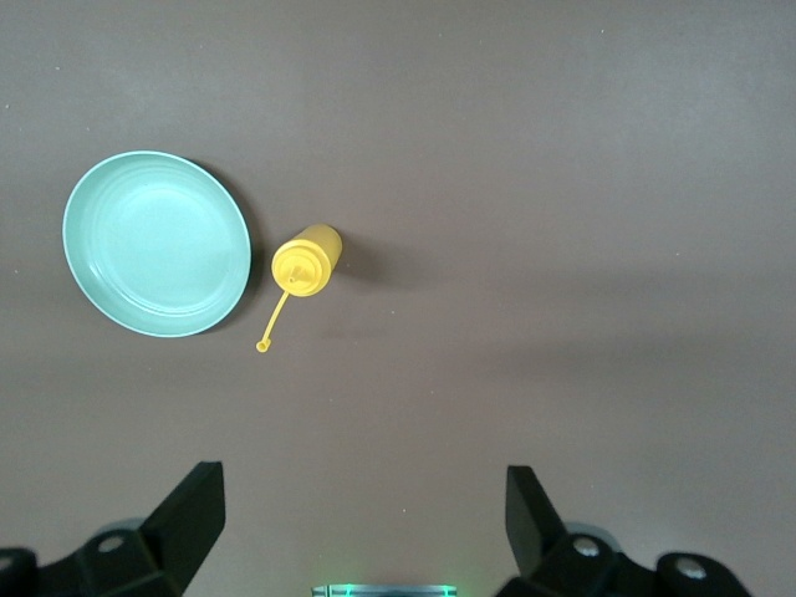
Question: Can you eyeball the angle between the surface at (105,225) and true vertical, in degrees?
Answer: 76

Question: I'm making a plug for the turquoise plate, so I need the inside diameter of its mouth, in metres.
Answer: 0.187

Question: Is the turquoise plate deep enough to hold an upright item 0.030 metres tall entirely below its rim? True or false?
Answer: False.

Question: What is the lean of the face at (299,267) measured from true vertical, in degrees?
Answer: 83

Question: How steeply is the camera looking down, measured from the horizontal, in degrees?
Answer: 74

